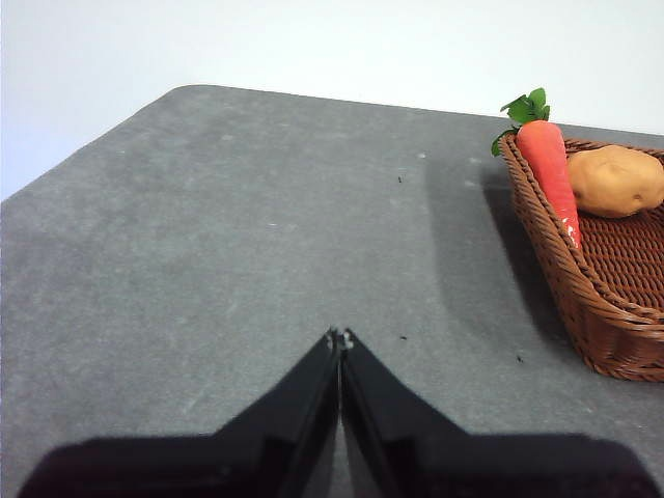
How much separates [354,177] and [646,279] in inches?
10.92

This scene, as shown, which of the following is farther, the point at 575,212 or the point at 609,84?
the point at 609,84

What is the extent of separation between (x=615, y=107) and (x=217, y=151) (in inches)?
23.28

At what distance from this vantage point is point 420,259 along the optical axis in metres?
0.382

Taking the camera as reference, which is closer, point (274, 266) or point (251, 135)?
point (274, 266)

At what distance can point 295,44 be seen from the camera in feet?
2.256

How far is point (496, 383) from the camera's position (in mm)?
280

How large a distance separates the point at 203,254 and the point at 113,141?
0.252 metres

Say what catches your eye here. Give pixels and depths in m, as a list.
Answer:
- potato (616, 180): 0.409 m
- basket (623, 311): 0.242 m
- carrot (548, 171): 0.407 m

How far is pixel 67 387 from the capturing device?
25.1 cm

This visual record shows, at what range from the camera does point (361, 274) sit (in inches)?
14.09

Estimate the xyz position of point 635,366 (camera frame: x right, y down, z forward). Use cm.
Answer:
(17.2, 6.8, 27.6)

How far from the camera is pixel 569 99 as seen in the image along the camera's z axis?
2.326 feet

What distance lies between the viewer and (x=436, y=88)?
2.334 feet

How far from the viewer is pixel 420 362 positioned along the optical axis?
0.944 feet

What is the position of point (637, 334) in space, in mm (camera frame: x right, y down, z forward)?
(150, 43, 238)

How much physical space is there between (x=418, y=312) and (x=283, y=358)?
101 millimetres

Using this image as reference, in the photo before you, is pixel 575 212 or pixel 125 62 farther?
pixel 125 62
